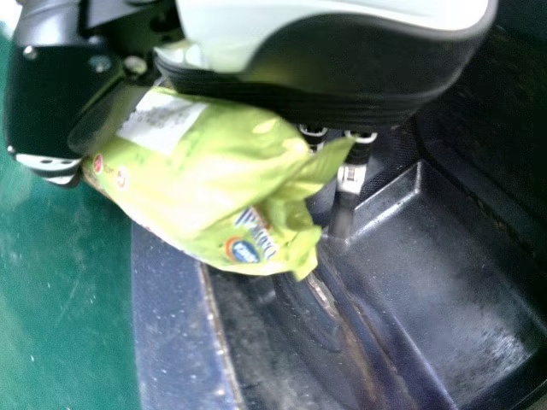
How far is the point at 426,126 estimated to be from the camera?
1.194 feet

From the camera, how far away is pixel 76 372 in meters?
0.072

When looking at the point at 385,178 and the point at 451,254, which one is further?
the point at 385,178

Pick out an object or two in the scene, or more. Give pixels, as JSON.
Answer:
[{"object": "biscuit", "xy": [214, 187]}]

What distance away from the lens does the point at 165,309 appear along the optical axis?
0.089 m

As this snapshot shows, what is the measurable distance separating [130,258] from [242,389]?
0.086m

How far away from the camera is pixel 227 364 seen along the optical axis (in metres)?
0.070

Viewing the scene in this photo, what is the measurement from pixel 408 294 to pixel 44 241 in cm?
37.2

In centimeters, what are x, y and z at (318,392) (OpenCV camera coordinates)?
(1.3, 7.8, 10.1)

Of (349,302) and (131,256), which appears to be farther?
(349,302)

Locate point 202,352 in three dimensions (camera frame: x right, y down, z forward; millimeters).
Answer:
(-21, 44, 73)

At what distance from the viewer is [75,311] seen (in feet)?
0.291

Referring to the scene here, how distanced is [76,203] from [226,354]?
103mm

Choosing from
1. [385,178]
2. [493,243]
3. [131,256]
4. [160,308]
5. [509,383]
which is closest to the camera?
[160,308]

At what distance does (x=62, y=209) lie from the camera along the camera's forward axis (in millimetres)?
115

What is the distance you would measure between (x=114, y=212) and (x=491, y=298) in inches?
14.71

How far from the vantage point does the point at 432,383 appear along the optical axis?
26.9 centimetres

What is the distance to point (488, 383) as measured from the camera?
0.788ft
